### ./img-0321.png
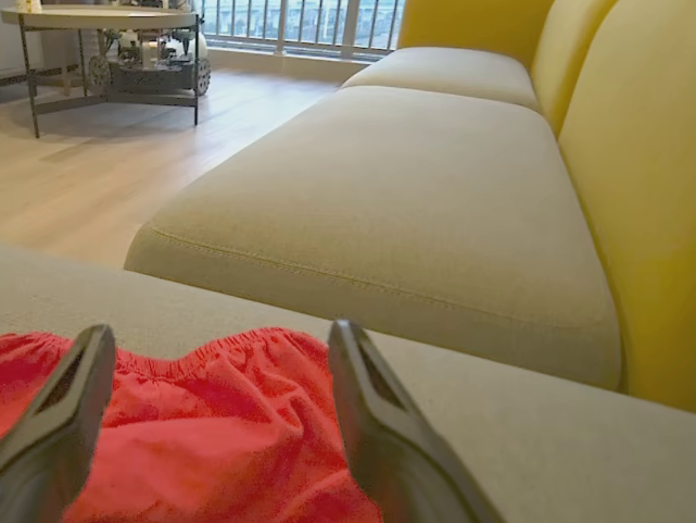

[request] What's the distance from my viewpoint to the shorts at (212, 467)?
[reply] approx. 20.7 centimetres
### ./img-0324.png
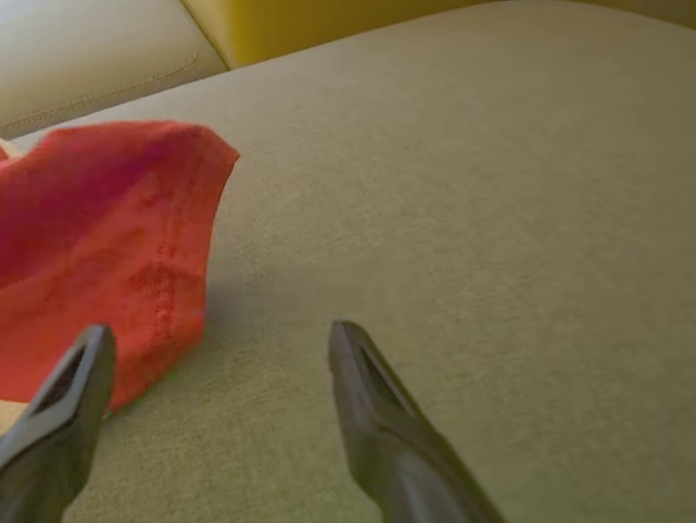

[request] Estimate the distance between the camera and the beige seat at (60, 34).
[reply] approx. 77.3 centimetres
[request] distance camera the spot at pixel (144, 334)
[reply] approx. 19.0 centimetres
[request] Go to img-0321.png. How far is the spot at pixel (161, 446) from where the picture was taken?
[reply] approx. 20.7 centimetres
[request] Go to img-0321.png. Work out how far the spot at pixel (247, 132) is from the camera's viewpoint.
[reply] approx. 238.8 centimetres
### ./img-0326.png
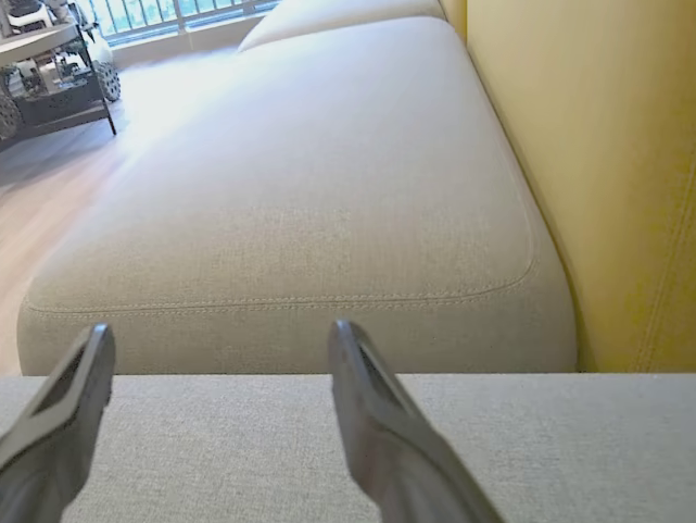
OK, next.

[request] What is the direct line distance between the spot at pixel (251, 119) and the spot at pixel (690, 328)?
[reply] approx. 63.6 centimetres
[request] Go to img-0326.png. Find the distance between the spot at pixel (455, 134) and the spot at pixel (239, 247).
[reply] approx. 32.4 centimetres
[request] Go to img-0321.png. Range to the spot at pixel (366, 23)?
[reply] approx. 382.1 centimetres
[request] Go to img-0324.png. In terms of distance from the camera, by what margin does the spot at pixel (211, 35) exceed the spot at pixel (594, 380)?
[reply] approx. 53.3 centimetres
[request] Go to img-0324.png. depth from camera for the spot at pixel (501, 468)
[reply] approx. 17.6 centimetres
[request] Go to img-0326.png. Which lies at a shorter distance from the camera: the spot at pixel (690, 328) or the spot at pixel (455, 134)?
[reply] the spot at pixel (690, 328)
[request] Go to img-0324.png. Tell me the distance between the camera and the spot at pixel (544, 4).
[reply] approx. 52.2 centimetres
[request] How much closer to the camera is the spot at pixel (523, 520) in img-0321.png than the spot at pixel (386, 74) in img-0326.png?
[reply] 67.8 centimetres
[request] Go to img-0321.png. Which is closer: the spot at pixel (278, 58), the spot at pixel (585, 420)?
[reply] the spot at pixel (585, 420)
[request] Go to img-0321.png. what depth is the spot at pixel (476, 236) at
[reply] approx. 67.6 centimetres
